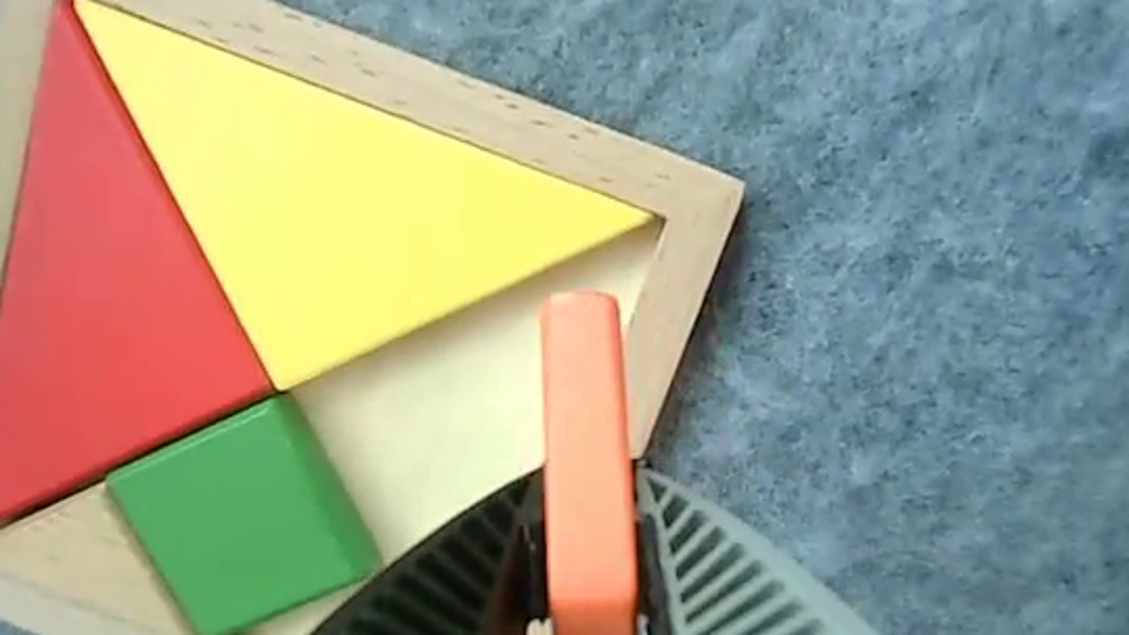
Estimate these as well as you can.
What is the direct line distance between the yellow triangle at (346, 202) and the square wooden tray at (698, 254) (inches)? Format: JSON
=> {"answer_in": 2.2}
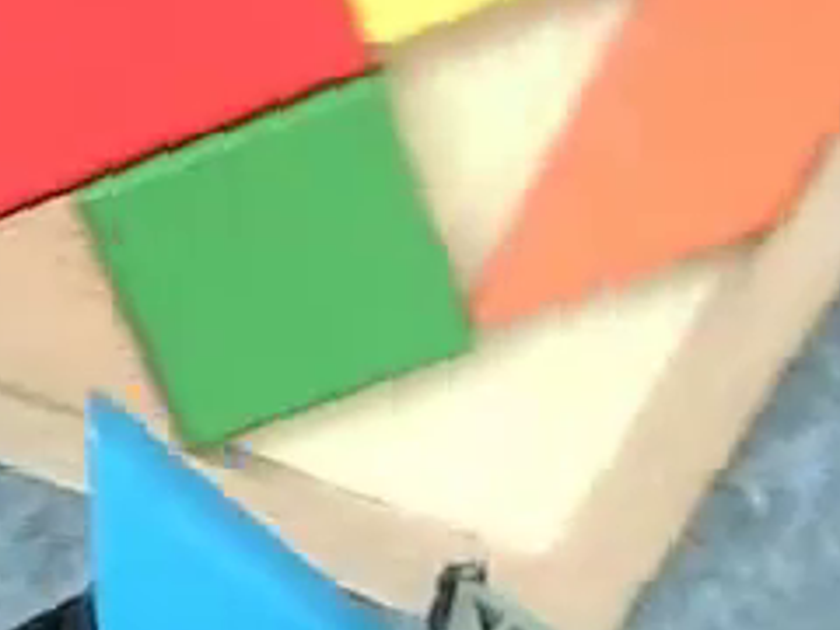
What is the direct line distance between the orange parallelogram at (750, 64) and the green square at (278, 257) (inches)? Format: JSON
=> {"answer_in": 2.2}
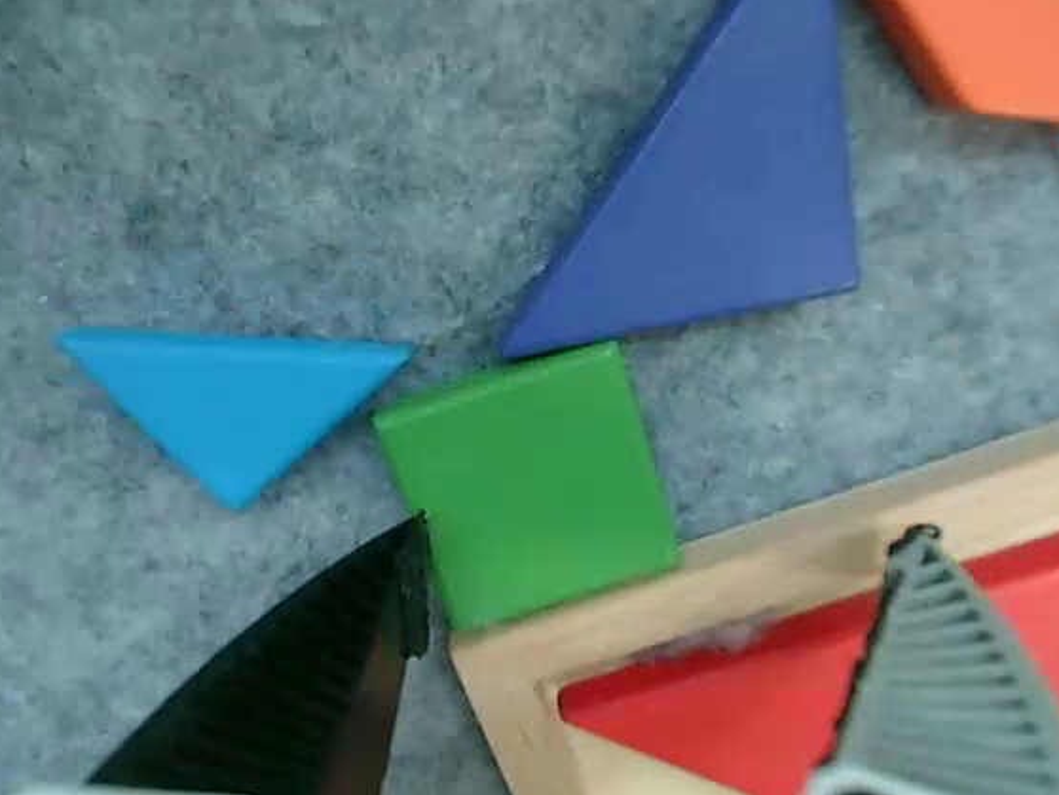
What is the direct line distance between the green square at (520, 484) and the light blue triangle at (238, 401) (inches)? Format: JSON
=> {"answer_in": 1.6}
